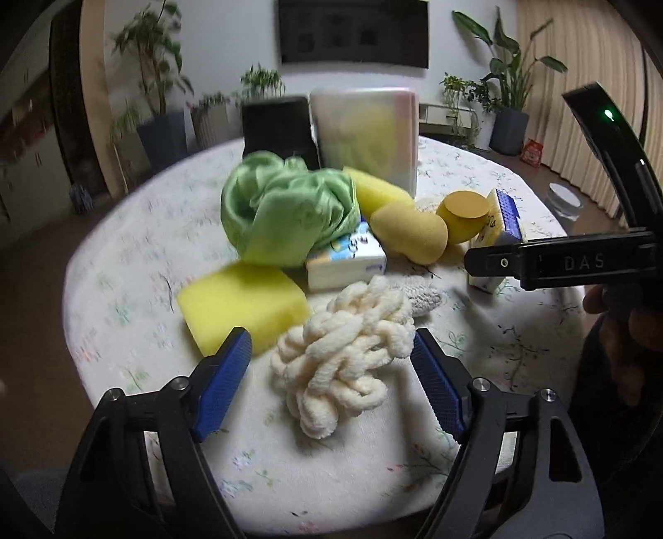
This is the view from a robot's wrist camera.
Depth of the point at 343,453 from the viewer?
=> 9.3 cm
Which one is deeper in the image, the point at 185,254 or the point at 269,184?
=> the point at 185,254
Estimate the camera's range to the point at 244,474.
=> 8.4 cm
Which is closest to the camera between the point at 420,236 and the point at 485,271?
=> the point at 485,271
How far apart are the point at 269,184 and the point at 244,474 in real space, point to point?
=> 14.5 cm
What depth would a depth sensor at the camera report for the point at 298,475?
=> 8.5 cm
